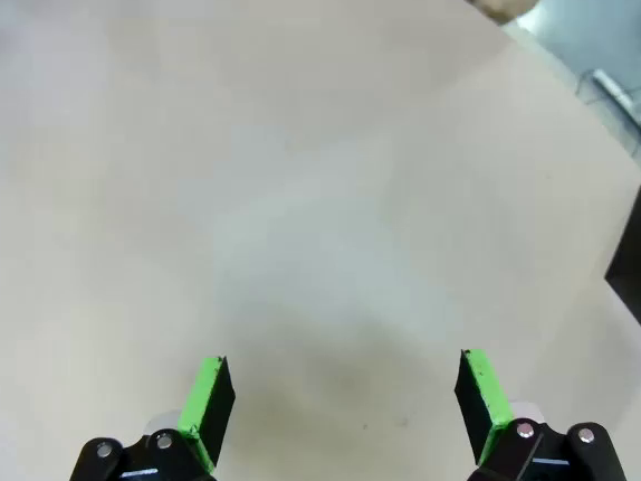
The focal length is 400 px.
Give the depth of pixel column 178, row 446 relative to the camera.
9.1 centimeters
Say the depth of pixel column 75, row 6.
25.8 centimeters
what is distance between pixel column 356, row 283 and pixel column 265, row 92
14.1 centimeters
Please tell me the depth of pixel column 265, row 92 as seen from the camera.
26.4 centimeters
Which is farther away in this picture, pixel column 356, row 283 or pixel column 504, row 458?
pixel column 356, row 283
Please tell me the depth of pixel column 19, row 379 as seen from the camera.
21.7 centimeters
